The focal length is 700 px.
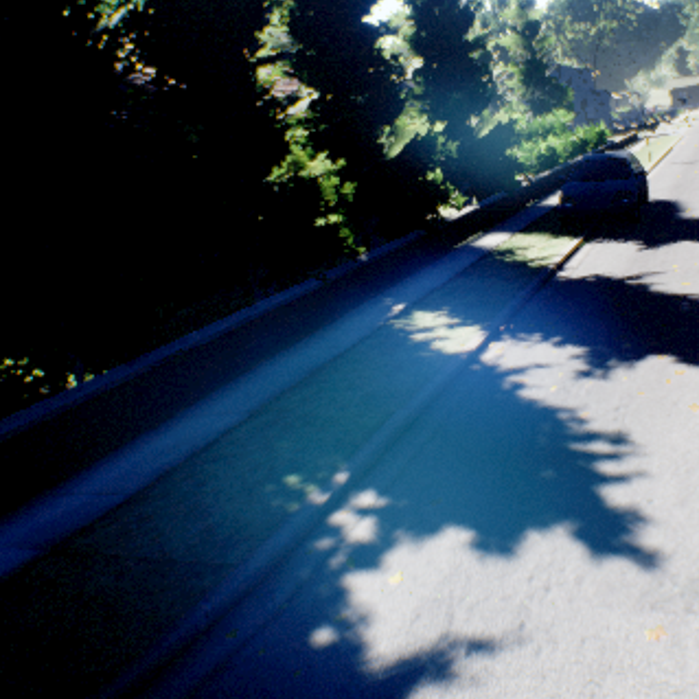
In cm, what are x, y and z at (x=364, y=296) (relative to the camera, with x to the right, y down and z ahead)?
(33, -105, 1362)

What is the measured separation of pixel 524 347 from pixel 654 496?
4.06 m

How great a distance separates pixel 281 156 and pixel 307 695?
10.0 meters

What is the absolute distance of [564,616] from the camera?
14.0 feet

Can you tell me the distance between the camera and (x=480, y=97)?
2083 cm

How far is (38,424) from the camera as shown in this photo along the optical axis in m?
8.11

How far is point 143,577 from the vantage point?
5.82 metres

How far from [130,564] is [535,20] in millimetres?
64554

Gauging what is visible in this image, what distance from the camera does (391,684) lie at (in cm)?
422

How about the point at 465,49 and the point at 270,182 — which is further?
the point at 465,49

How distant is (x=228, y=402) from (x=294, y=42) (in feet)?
32.5

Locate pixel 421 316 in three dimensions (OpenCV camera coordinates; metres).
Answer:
(1.18, -0.55, 11.30)

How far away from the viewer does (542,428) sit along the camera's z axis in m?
6.69

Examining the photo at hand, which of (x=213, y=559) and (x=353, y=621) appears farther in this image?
(x=213, y=559)

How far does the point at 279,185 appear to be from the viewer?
13.2 meters

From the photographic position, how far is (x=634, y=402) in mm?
6693

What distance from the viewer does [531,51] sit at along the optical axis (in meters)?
59.4

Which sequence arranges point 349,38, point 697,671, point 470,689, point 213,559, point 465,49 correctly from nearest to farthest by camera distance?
point 697,671, point 470,689, point 213,559, point 349,38, point 465,49

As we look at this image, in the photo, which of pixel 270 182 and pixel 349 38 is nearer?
pixel 270 182

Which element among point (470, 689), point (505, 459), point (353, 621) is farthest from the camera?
point (505, 459)

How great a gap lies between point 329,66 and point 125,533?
12.3m

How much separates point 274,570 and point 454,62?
1912 cm

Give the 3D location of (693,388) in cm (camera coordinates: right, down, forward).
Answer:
(339, 41, 662)
